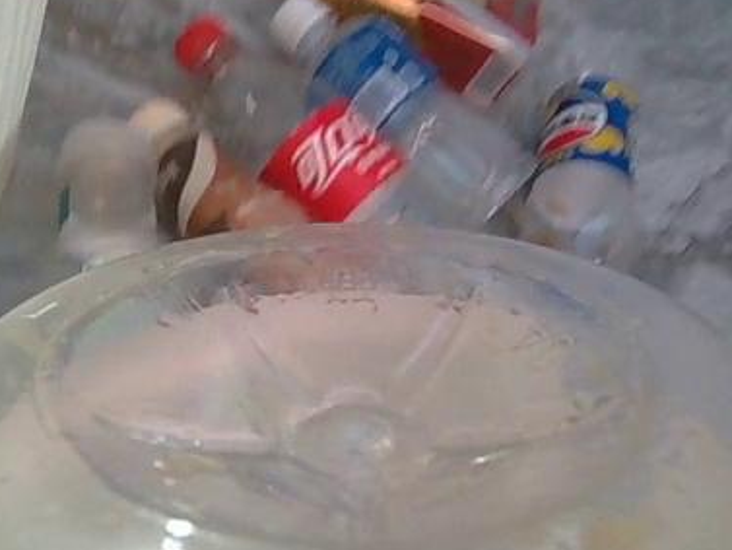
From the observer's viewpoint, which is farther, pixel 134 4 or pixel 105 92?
pixel 134 4

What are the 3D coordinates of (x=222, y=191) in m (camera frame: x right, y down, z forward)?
(-0.063, -0.036, 0.328)

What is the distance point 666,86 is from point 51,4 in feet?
1.502

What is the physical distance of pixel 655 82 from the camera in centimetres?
60.2

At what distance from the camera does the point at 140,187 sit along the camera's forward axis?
1.058 feet

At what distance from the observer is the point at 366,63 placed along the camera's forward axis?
1.256 feet

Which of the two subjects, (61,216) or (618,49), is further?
(618,49)

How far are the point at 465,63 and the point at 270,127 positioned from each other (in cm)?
14.7

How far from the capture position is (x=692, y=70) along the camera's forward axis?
63.4 centimetres

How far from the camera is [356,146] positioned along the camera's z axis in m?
0.347

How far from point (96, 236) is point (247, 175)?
0.072 meters

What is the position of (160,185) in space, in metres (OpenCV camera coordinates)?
(-0.091, -0.039, 0.332)

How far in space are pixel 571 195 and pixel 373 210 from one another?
0.144m

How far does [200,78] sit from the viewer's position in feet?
1.241

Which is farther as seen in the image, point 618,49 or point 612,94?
point 618,49

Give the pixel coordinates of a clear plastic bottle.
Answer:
[348, 486]

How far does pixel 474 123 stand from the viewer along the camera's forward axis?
39.6cm

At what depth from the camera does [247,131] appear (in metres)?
0.371
